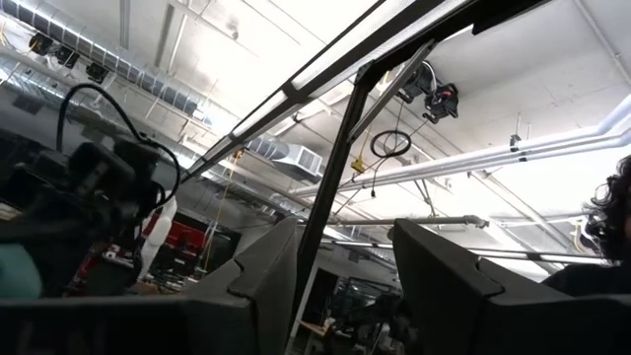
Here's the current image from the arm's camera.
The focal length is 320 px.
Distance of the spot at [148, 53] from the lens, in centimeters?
Approximately 362.8 centimeters.

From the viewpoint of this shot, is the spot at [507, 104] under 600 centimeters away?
yes

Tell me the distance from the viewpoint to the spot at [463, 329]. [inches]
Estimated at 2.5 inches.

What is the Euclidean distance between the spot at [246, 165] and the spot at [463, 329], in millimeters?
Looks like 5005 millimeters.

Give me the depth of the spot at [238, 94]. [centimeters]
Somewhere near 369.8 centimeters.

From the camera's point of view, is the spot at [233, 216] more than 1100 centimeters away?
no

